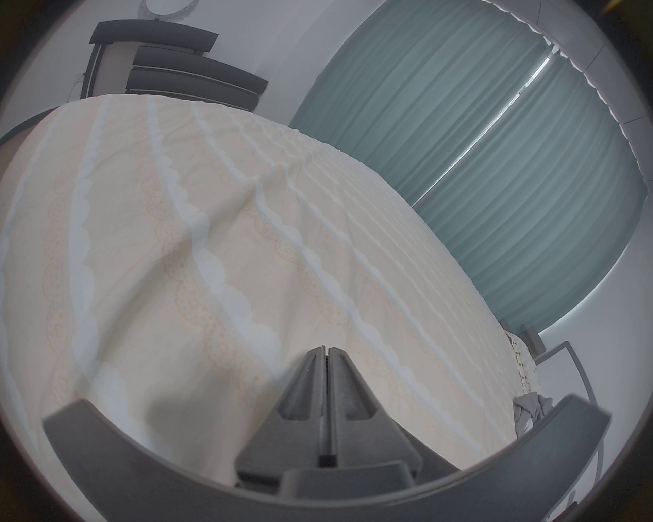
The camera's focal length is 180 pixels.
**How far back from the lens is the spot at (264, 246)? In cm, please. No need to be exact.**
13 cm

**If I'm looking through this camera, how far away is the spot at (335, 268)? In cm, please. No need to be exact.**
17 cm

**Range to the spot at (212, 300)? In cm, please. No need to be exact.**
8 cm

**does the spot at (355, 266) sit further than 30 cm away from the lens**
No

**I need to know which of the spot at (444, 193) and the spot at (417, 332) is farther from the camera.**
The spot at (444, 193)

**At what distance from the camera does the spot at (388, 325) appear? In cm, please. No need to be exact.**
16 cm

**distance the spot at (212, 300) and the spot at (444, 193)
In cm, please. No need to be exact.**
156 cm

